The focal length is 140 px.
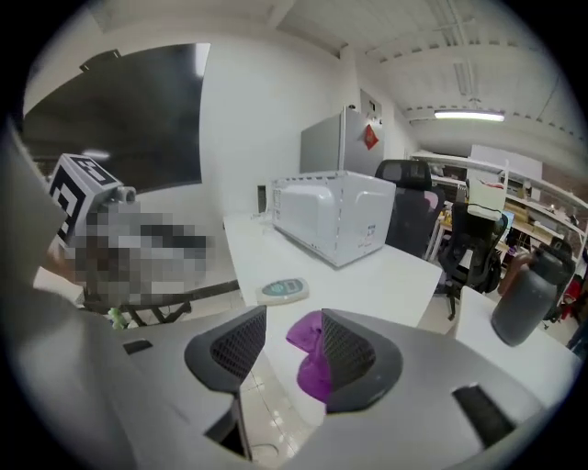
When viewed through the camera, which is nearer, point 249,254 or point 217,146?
point 249,254

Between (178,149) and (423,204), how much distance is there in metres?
1.23

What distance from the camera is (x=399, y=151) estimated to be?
6.962 feet

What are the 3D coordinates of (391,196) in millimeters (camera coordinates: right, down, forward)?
(341, -139, 423)

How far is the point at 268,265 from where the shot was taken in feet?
1.33

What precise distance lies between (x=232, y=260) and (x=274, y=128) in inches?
44.91

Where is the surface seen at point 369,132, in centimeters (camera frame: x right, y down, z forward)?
(53.9, -75.0, 79.5)

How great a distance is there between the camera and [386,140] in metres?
1.45

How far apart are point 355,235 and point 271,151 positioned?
3.466ft

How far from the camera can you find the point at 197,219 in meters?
0.94

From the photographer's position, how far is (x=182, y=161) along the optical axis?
0.42m

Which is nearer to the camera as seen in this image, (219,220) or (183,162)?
(183,162)

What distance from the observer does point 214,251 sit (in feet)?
3.54

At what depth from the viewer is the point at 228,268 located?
1188mm

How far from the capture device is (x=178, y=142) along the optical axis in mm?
390

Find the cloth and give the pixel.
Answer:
(308, 344)

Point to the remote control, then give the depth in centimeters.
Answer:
(283, 291), 27.1 centimeters

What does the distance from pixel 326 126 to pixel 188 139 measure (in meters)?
0.88

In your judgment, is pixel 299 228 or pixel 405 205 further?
pixel 405 205
